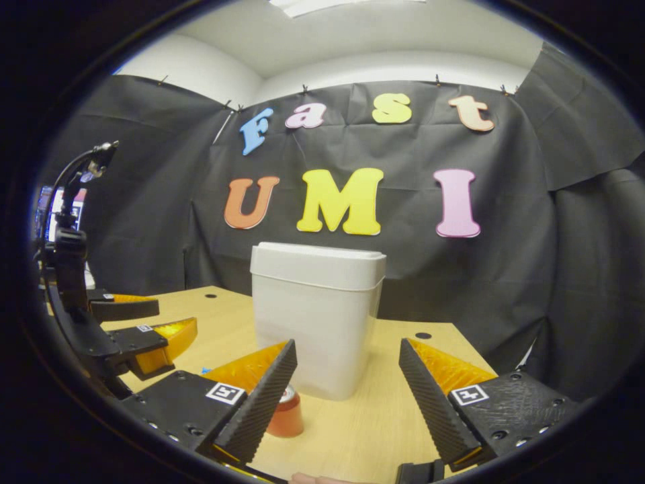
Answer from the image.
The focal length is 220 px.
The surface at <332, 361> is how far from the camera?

10.8 inches, roughly.

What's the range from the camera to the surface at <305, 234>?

It's about 35.8 inches away.

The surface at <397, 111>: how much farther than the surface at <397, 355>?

13.2 inches more distance.

